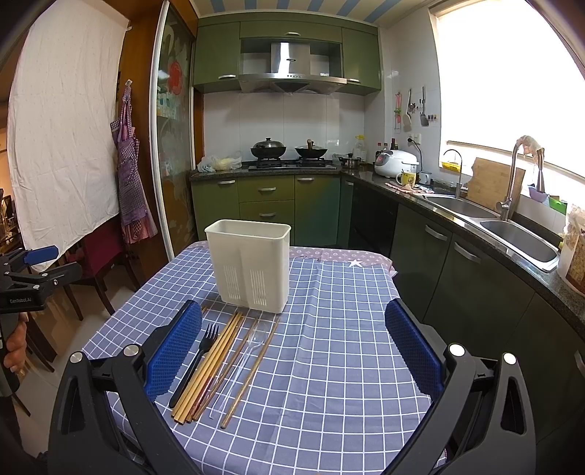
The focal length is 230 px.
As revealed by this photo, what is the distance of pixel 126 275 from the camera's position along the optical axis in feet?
5.533

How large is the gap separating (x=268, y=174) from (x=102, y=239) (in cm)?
135.1

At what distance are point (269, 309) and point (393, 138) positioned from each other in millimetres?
2031

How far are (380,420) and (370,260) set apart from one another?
17.27 inches

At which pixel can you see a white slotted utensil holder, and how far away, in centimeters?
(251, 265), 36.9 centimeters

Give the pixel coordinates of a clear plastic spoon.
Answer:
(243, 363)

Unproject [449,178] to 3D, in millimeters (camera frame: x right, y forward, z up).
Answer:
(1084, 1209, 429)

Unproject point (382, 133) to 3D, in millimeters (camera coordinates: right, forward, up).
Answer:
(869, 1837, 1017)

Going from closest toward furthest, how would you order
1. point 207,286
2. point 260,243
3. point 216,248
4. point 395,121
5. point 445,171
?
point 260,243, point 216,248, point 207,286, point 445,171, point 395,121

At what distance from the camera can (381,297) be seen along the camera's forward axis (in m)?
0.442

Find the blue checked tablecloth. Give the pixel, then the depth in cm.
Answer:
(340,351), 32.3 cm

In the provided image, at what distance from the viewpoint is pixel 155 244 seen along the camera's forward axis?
1.330 meters

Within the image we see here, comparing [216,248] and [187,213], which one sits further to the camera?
[187,213]

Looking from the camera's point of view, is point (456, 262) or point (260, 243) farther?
point (456, 262)

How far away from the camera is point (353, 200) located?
1.625m

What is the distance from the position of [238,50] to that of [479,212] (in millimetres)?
2151

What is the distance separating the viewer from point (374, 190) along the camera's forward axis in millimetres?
1274

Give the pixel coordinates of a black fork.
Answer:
[205,346]

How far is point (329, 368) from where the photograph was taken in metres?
0.293

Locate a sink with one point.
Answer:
(512, 233)

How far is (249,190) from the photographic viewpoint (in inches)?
70.94

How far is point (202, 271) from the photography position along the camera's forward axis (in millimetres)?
542
